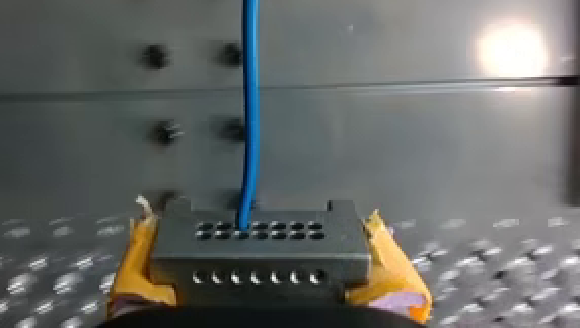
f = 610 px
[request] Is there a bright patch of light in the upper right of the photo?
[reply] Yes, there is.
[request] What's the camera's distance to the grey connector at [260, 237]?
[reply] 12.2cm or so.
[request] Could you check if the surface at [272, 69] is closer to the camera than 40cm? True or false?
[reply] true
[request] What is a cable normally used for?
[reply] A cable is normally used to carry electrical power or signals.
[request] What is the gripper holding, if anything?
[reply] It is holding a dark grey block with rows of round holes between its two fingers.
